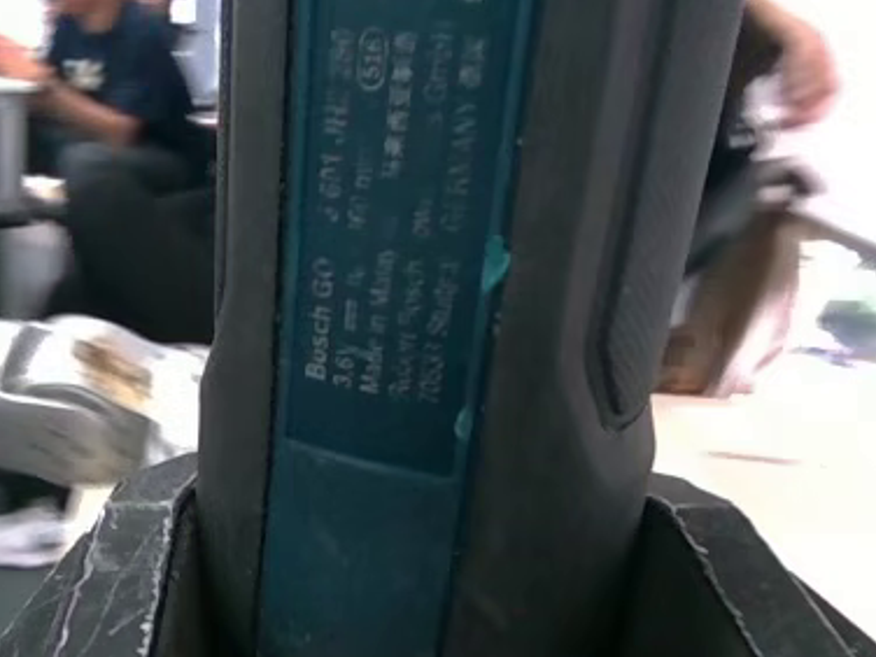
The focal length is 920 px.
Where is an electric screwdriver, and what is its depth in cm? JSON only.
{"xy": [467, 150], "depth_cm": 5.7}
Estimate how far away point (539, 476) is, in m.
0.064
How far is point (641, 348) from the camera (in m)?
0.065
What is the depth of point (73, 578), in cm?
6.7
